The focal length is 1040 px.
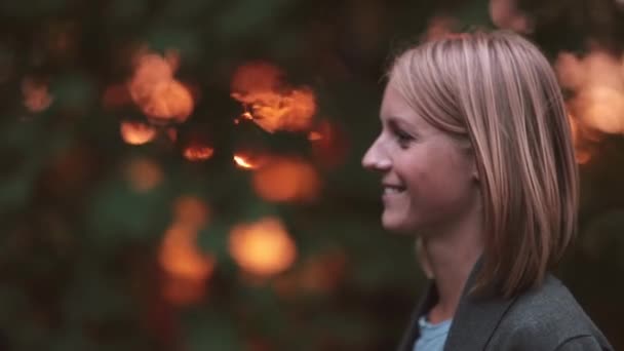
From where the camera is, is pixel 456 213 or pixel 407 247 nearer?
pixel 456 213

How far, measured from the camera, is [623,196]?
2.65m

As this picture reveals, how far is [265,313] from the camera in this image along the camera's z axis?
266cm

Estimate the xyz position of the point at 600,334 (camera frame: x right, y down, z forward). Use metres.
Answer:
(0.41, 0.23, 1.50)

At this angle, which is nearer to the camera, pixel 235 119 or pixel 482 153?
pixel 482 153

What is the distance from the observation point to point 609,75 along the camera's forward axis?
104 inches

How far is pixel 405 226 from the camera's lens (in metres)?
1.61

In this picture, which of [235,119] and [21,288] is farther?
[21,288]

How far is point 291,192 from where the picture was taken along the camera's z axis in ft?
9.15

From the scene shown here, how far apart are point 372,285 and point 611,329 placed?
2.05 feet

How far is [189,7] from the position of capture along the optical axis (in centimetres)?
263

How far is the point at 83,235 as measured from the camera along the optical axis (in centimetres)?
279

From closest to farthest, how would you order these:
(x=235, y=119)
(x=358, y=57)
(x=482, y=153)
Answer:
(x=482, y=153) < (x=235, y=119) < (x=358, y=57)

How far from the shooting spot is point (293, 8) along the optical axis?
2.69 meters

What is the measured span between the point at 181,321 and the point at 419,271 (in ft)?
2.11

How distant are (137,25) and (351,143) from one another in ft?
2.12

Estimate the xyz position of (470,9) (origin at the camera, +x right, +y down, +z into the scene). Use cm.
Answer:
(38, -40, 251)

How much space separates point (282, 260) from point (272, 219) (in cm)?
14

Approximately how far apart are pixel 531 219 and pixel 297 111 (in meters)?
1.05

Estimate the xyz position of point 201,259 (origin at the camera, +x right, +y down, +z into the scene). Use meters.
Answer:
(-0.28, 0.21, 2.62)

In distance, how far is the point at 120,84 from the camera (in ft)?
9.25

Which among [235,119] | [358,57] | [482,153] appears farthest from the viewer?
[358,57]

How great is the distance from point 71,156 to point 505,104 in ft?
5.16
